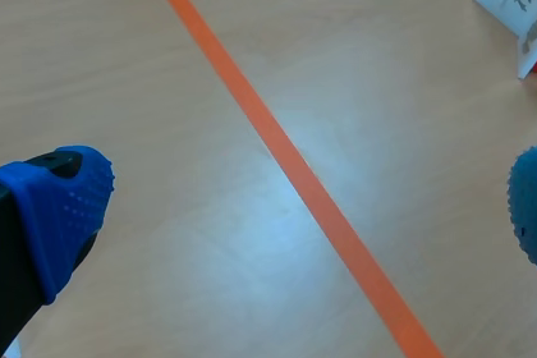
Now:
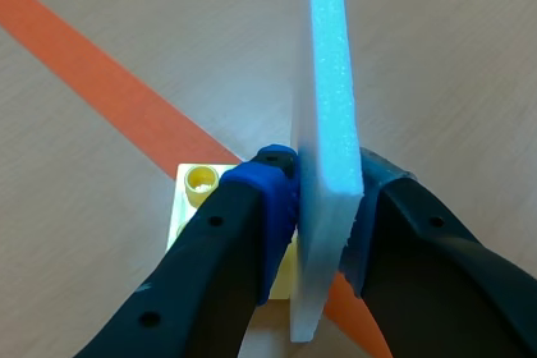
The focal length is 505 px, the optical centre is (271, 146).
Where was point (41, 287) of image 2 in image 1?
[218, 185]
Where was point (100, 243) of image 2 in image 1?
[243, 177]
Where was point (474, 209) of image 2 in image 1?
[393, 211]
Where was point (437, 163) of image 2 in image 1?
[386, 190]
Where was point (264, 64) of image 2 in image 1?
[329, 126]
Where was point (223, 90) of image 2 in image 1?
[308, 131]
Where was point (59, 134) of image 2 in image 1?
[234, 128]
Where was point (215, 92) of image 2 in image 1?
[304, 131]
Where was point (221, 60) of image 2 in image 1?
[311, 118]
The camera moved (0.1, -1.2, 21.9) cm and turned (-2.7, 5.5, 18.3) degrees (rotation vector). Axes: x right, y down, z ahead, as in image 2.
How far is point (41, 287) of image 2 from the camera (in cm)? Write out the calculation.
Match in image 1: (218, 185)
Lens distortion: small
With the camera's turn undone = (218, 185) rotated by (2.7, -5.5, -18.3) degrees = (181, 184)
Parallax in x = 181 - 41 = 140 px
Pixels from centre = 181 - 271 = -90 px
Depth = (focal length * move right - pixels from centre * move ahead) / parallax = (505 * 0.1 - (-90) * 21.9) / 140 = (50.5 - (-1971)) / 140 = 2021.5 / 140 = 14.4 cm
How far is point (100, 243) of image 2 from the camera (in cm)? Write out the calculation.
Match in image 1: (243, 177)
Lens distortion: small
With the camera's turn undone = (243, 177) rotated by (2.7, -5.5, -18.3) degrees = (202, 169)
Parallax in x = 202 - 100 = 102 px
Pixels from centre = 202 - 271 = -69 px
Depth = (focal length * move right - pixels from centre * move ahead) / parallax = (505 * 0.1 - (-69) * 21.9) / 102 = (50.5 - (-1511.1)) / 102 = 1561.6 / 102 = 15.3 cm
